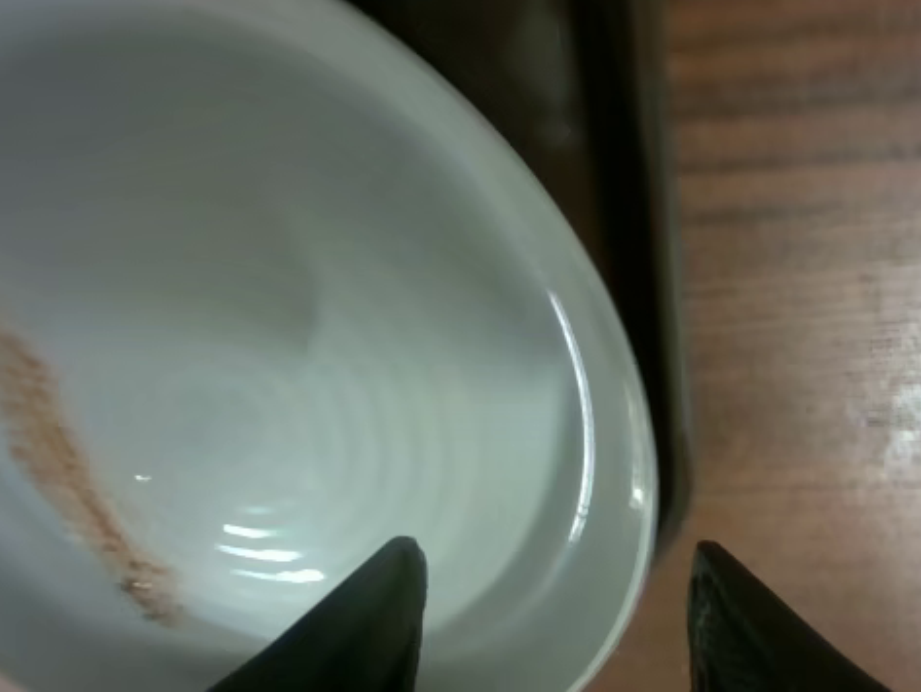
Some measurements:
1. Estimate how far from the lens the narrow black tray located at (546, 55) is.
11.1cm
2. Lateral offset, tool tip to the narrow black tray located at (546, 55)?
Left by 0.1cm
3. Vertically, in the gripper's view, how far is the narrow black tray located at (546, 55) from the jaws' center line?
Up by 7.0cm
